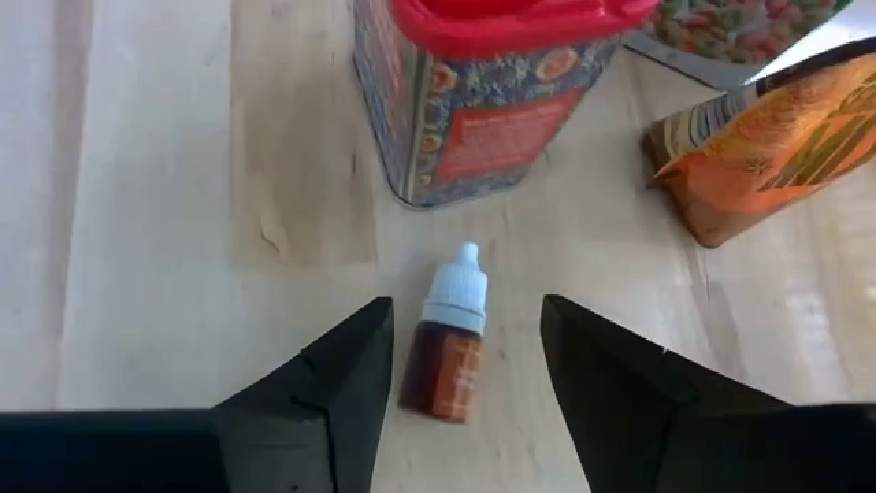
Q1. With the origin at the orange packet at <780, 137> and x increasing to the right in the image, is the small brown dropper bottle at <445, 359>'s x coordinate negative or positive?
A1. negative

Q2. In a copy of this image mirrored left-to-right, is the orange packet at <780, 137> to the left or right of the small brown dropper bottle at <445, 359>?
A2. left

